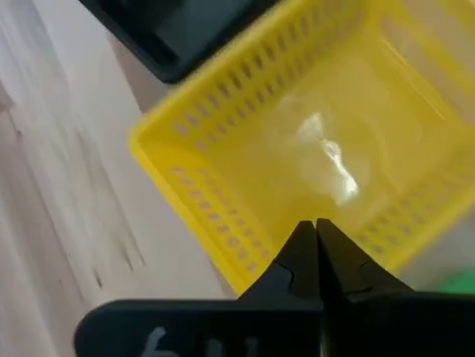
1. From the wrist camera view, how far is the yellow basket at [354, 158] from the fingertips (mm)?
About 114 mm.
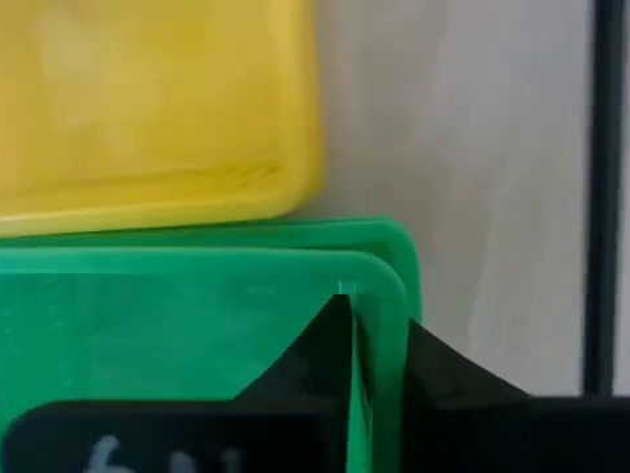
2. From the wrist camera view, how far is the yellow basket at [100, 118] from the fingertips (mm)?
About 121 mm.
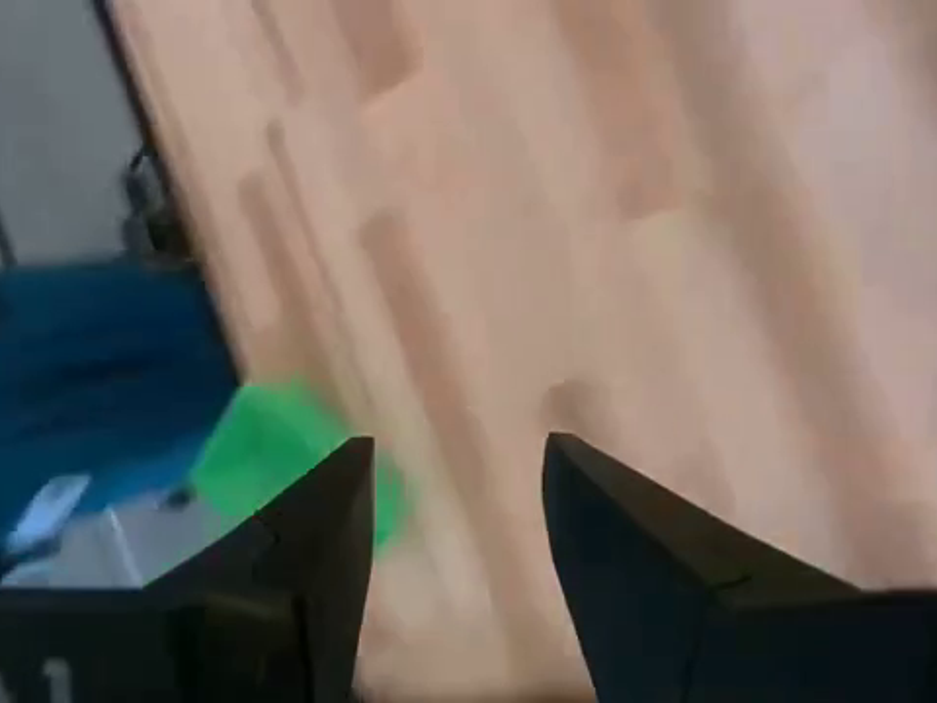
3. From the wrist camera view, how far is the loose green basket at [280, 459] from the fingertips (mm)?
About 412 mm.
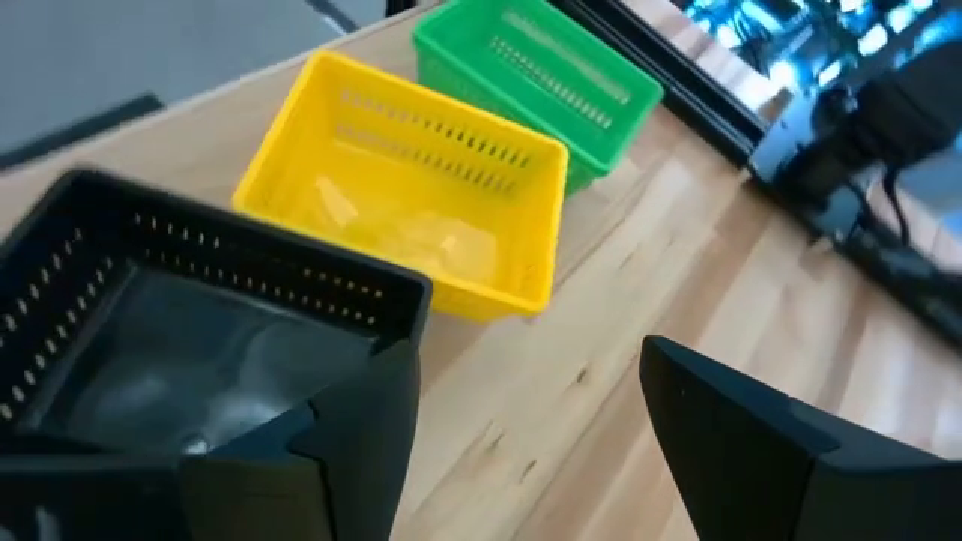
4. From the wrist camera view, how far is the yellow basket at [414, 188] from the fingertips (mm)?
About 231 mm.
